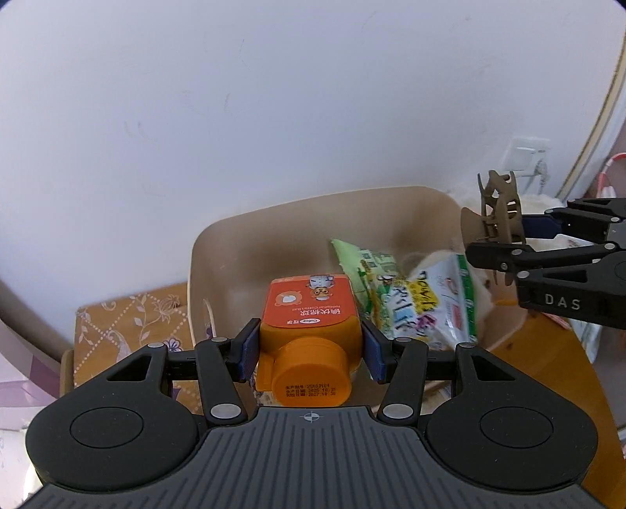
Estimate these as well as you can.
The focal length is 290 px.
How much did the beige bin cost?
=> The photo can't tell me that.
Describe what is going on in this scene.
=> A black gripper holds an orange container with a reddish label over a beige bin that has some colourful packets in it. A second gripper reaches in from the right, and a pale wall rises behind the bin. A patterned golden-brown surface can be seen to the left.
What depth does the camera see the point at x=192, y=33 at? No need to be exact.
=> 6 in
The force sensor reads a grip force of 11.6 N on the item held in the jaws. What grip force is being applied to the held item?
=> The grip force is 11.6 N.
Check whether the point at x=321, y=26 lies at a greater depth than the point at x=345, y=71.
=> no
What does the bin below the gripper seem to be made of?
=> It looks like it is made of smooth plastic.
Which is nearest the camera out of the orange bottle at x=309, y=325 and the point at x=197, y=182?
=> the orange bottle at x=309, y=325
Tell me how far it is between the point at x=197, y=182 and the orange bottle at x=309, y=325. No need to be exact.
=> 8 in
